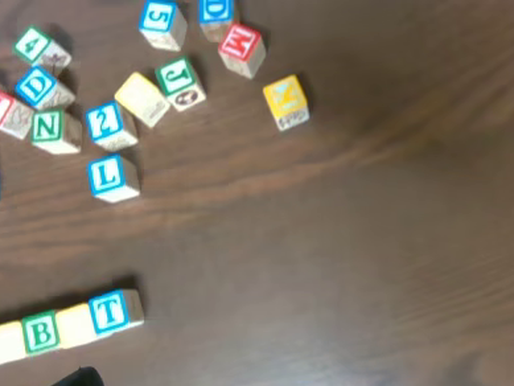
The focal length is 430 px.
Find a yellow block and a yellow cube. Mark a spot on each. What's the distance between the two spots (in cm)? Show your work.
Yellow block: pixel (77, 332), depth ≈ 35.0 cm
Yellow cube: pixel (284, 93), depth ≈ 36.2 cm
Difference in the image plane ≈ 26.2 cm
Depth difference = 36.2 − 35.0 = 1.2 cm
Straight-line distance = √(difference in the image plane² + depth difference²) = √(26.2² + 1.2²) = 26.2 cm
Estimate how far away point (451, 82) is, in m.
0.385
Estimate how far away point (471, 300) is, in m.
0.356
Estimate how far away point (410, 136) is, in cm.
38.0
